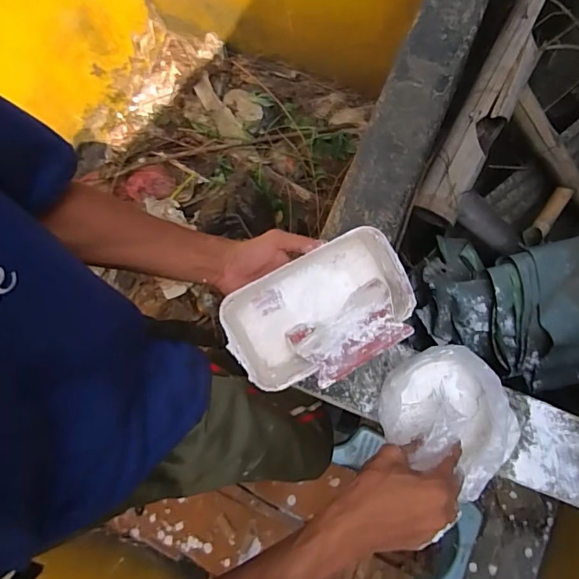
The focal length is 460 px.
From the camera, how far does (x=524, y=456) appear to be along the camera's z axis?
51.7 centimetres

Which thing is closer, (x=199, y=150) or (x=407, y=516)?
(x=407, y=516)

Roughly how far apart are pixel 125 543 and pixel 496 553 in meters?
0.991

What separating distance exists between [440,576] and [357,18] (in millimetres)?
1404

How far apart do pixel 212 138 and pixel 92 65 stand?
0.390 metres

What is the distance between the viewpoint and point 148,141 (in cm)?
150.2

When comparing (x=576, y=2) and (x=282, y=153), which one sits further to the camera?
(x=282, y=153)

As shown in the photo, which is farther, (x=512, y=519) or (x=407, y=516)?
(x=512, y=519)

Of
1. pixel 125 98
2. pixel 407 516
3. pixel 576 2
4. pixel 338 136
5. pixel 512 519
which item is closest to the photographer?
pixel 407 516

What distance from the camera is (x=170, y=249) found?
496 mm

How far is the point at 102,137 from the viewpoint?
1.528 meters

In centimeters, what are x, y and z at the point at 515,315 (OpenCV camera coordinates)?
(40.1, 4.4, 77.8)

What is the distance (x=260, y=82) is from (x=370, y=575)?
1436 mm

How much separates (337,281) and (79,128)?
4.030ft

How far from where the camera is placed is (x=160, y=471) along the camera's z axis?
2.120ft

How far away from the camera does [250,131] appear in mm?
1396

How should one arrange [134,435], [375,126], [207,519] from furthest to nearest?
[207,519] > [375,126] > [134,435]

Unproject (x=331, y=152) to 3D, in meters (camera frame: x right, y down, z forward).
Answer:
(0.139, -0.436, 1.430)

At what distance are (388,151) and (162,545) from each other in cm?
121.0

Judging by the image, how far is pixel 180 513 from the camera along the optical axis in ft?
4.284

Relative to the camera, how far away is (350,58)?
4.321ft

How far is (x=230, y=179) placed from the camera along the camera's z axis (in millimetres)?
1366

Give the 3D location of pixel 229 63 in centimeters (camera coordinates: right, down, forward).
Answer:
(-18.9, -74.5, 151.8)
